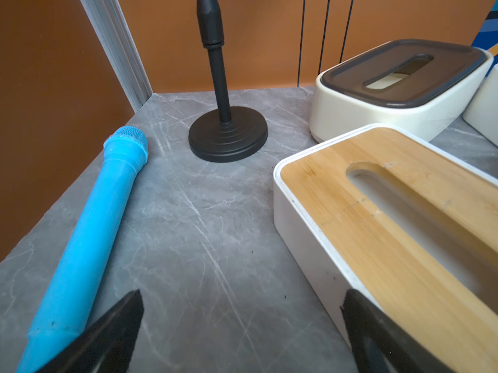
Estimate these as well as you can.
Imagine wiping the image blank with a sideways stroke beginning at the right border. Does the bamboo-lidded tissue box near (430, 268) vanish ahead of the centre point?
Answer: Yes.
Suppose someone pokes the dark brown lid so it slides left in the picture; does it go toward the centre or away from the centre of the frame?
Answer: Toward the centre.
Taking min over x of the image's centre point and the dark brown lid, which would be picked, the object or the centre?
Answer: The centre.
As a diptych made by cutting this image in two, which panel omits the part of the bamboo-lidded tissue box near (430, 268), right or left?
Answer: Left.
